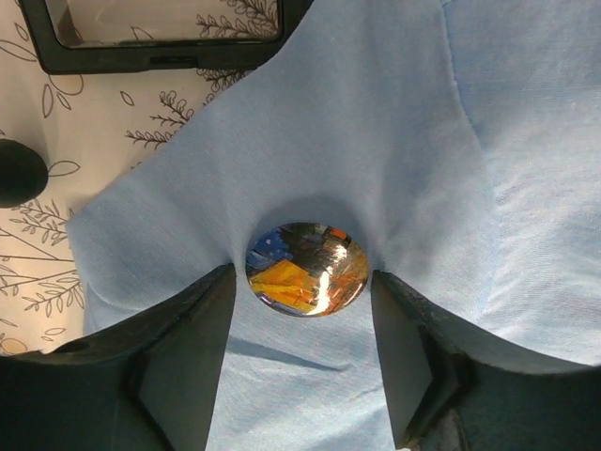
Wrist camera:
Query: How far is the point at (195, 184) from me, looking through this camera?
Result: Estimated at 130mm.
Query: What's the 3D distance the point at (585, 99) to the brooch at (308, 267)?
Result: Roughly 90mm.
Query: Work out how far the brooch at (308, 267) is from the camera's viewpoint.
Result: 139mm or so.
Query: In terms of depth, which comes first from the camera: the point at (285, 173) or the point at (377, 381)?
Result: The point at (285, 173) is nearer the lens.
